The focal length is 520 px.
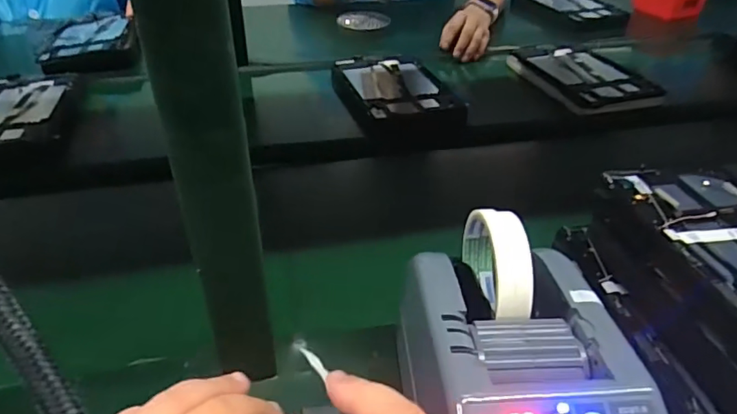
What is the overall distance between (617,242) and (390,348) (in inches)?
7.79

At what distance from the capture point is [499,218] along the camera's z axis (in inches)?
12.89

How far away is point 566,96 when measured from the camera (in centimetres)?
86.3

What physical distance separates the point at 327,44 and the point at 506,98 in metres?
0.421

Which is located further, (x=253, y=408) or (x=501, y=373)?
(x=501, y=373)

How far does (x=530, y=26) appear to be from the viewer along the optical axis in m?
1.279

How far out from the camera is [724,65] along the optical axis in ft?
3.679

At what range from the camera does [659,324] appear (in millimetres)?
356

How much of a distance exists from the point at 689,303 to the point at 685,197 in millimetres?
103

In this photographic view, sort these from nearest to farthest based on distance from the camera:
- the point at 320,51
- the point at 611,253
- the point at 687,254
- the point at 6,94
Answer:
the point at 687,254 → the point at 611,253 → the point at 6,94 → the point at 320,51

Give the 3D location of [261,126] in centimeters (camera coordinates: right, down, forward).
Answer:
(-21.5, -16.1, 104.1)

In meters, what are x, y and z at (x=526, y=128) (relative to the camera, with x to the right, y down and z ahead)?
(0.327, -0.163, 1.080)

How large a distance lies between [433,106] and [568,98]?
0.243 meters

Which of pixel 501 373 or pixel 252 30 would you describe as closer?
pixel 501 373

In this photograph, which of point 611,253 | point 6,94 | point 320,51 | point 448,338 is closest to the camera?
point 448,338

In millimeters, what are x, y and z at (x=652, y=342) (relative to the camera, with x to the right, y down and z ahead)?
(193, 92, 355)

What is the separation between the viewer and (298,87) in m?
1.008

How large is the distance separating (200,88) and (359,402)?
0.170m

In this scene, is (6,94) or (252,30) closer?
(6,94)

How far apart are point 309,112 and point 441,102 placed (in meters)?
0.319

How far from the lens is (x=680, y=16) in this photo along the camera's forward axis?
4.093 feet

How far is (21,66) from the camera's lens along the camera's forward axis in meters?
1.257

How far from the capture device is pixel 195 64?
254mm
